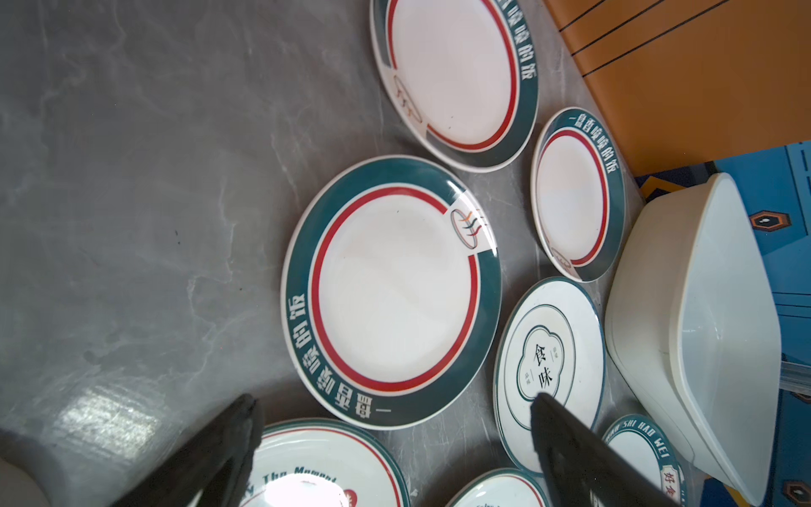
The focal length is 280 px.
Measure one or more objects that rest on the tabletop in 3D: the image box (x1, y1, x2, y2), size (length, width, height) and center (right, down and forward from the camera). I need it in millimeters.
- green rimmed white plate: [280, 156, 501, 429], [196, 195, 23], [1, 27, 241] mm

